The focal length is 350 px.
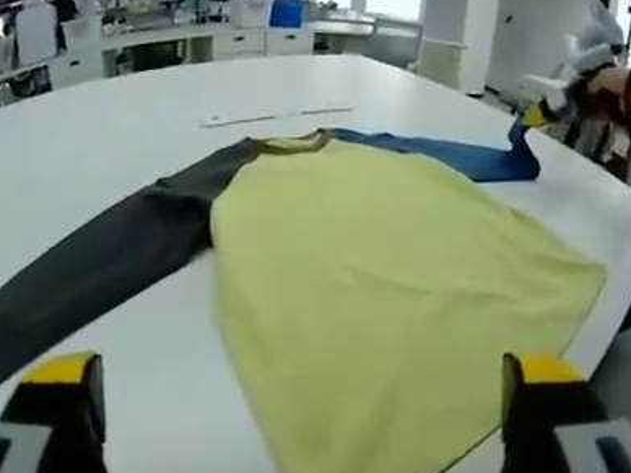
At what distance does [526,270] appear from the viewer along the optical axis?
0.978ft

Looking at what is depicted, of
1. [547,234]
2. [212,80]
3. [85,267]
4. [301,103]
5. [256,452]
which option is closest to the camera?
[256,452]

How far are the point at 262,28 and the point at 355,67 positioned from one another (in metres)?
1.602

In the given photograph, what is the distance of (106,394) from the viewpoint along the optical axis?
0.175 metres

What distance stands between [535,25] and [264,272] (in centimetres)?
535.5

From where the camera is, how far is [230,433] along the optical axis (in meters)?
0.172

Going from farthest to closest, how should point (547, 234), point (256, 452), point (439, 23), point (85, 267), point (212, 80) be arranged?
point (439, 23), point (212, 80), point (547, 234), point (85, 267), point (256, 452)

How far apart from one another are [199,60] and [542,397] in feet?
9.667

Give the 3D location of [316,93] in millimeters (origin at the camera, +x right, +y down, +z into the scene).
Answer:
(4, -317, 719)

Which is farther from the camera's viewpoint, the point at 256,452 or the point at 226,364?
the point at 226,364

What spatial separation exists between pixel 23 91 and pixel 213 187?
11.551 feet

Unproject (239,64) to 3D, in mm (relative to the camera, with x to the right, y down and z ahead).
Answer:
(-235, -542, 968)

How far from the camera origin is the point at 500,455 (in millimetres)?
160

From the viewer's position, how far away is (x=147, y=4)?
4.147 metres

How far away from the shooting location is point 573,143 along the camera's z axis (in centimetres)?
80.3

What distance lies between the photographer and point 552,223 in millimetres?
371

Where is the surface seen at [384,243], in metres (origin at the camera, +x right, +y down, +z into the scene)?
(0.065, 0.006, 0.317)

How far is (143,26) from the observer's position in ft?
9.624

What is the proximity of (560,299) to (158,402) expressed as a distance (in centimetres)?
34.5

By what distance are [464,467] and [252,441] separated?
12.7cm

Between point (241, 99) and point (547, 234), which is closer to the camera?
point (547, 234)

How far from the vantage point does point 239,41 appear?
7.043 feet

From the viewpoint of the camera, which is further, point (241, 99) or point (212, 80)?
point (212, 80)
